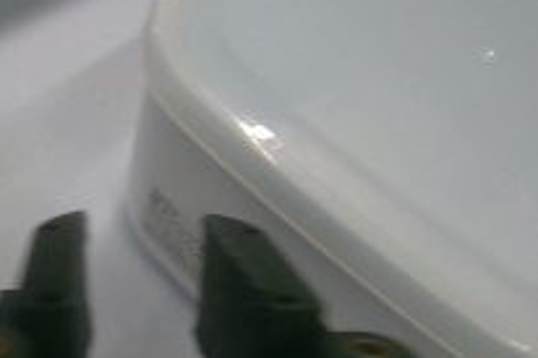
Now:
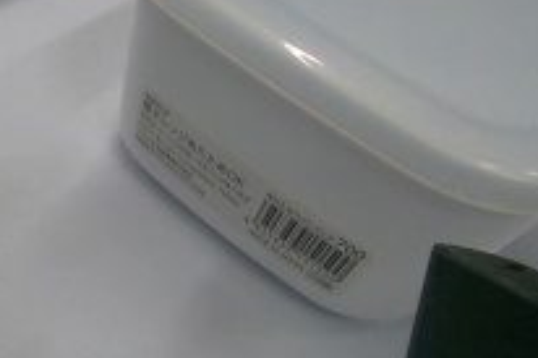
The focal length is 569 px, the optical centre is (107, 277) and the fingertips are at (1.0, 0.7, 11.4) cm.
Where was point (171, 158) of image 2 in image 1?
[180, 255]
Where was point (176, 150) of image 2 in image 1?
[186, 249]
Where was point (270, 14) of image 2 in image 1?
[282, 130]
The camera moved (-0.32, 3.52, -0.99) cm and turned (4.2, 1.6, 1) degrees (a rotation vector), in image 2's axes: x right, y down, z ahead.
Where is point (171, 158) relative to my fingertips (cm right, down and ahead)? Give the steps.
Match in image 1: (180, 255)
Lens distortion: small
With the camera's turn undone = (180, 255) rotated by (-4.2, -1.6, -1) degrees = (164, 296)
Disparity in y = 296 - 158 = 138 px
Pixels from centre = 296 - 277 = 19 px
Depth = (focal length × move down - pixels from centre × move ahead) / disparity = (569 × 3.52 - 19 × (-0.99)) / 138 = (2002.88 - (-18.81)) / 138 = 2021.69 / 138 = 14.6 cm
Right of the camera = (x - centre x) × depth / focal length = (171 - 107) × 14.6 / 569 = 1.6 cm
Down from the camera = (y - centre y) × depth / focal length = (158 - 277) × 14.6 / 569 = -3.1 cm
Offset = (right, down, depth) - fingertips = (1.6, -3.1, 14.6) - (1.0, 0.7, 11.4) = (0.6, -3.8, 3.2) cm
Would closing now pinch that exact spot? no
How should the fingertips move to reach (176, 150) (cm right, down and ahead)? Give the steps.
Match in image 1: (186, 249)
Lens distortion: small
With the camera's turn undone = (186, 249) rotated by (-4.2, -1.6, -1) degrees = (170, 290)
Disparity in y = 290 - 150 = 140 px
Pixels from centre = 290 - 277 = 13 px
Depth = (focal length × move down - pixels from centre × move ahead) / disparity = (569 × 3.52 - 13 × (-0.99)) / 140 = (2002.88 - (-12.87)) / 140 = 2015.75 / 140 = 14.4 cm
Right of the camera = (x - centre x) × depth / focal length = (176 - 107) × 14.4 / 569 = 1.7 cm
Down from the camera = (y - centre y) × depth / focal length = (150 - 277) × 14.4 / 569 = -3.2 cm
Offset = (right, down, depth) - fingertips = (1.7, -3.2, 14.4) - (1.0, 0.7, 11.4) = (0.7, -3.9, 3.0) cm
Would closing now pinch that exact spot? no
